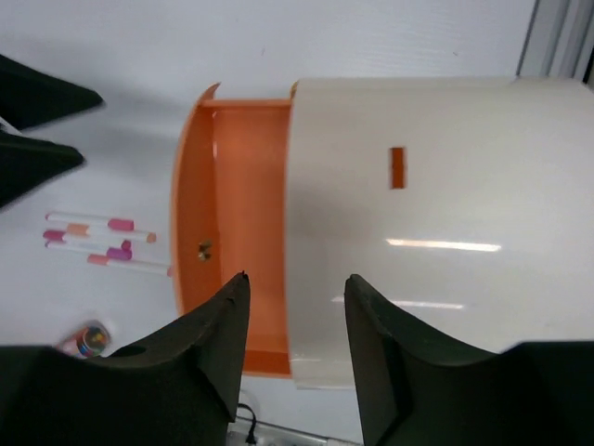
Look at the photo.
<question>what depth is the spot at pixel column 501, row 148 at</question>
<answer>Estimated at 6.9 in.</answer>
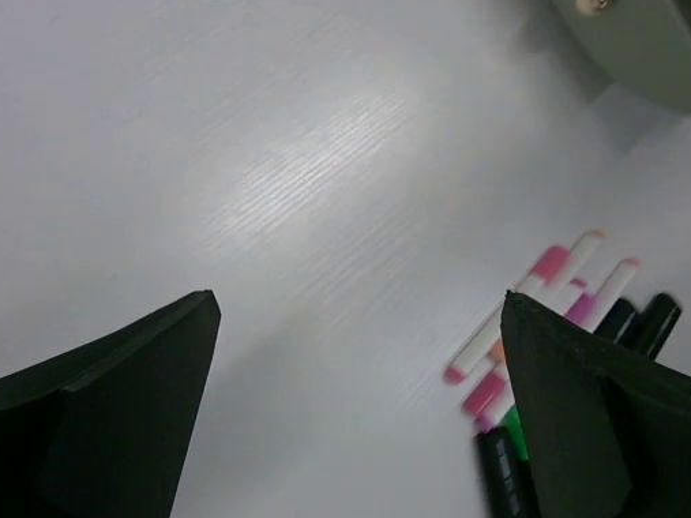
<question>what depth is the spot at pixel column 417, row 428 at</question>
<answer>Estimated at 13.2 in.</answer>
